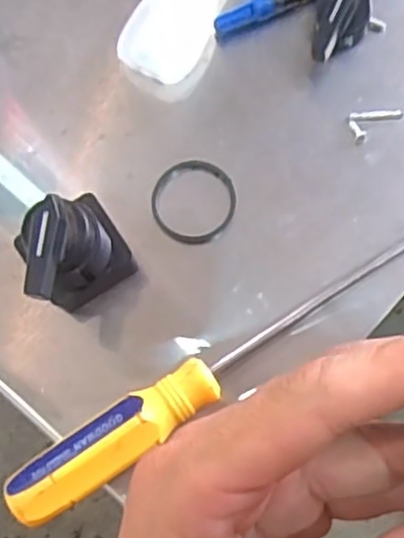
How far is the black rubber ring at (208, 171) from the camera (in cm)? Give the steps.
Opposite edges: (193, 159), (193, 246)
Real span ≈ 3.5 cm
Apparent span = 246 − 159 = 87 px
Focal length ≈ 650 px
Depth = focal length × real span ÷ apparent span = 650 × 3.5 ÷ 87 = 26.1 cm
